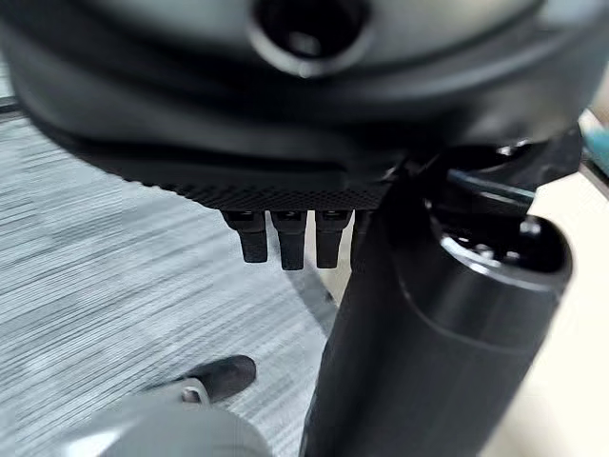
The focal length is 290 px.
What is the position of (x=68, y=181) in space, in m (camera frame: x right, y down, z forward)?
(-0.521, -0.121, 0.600)

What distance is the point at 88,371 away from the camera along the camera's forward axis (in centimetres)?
51.0

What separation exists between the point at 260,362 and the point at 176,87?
2.039 ft

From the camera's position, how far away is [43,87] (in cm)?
4.5

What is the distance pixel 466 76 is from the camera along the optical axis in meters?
0.043

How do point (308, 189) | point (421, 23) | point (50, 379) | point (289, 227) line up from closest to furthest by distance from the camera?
point (421, 23) < point (308, 189) < point (289, 227) < point (50, 379)

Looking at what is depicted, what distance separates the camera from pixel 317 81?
0.044 m

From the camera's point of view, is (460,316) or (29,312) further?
(29,312)

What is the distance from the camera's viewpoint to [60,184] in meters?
0.592

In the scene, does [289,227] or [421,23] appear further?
[289,227]

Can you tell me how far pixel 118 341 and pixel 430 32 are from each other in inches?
26.16

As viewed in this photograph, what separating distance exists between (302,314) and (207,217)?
308mm

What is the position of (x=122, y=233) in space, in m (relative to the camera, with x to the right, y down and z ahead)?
(-0.403, -0.012, 0.595)

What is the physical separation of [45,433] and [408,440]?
676 millimetres

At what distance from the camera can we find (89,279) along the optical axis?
0.553 meters

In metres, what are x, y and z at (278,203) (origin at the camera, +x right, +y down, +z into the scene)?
(-0.012, -0.011, 0.087)

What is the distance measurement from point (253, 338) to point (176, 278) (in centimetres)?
20.2

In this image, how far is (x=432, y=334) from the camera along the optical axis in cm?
5.3

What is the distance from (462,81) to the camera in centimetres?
4.4

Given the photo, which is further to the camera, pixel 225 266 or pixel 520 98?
pixel 225 266

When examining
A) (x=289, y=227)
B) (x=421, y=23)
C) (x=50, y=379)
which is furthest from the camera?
(x=50, y=379)

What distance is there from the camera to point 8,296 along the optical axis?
50.6 centimetres

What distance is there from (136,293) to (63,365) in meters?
0.158
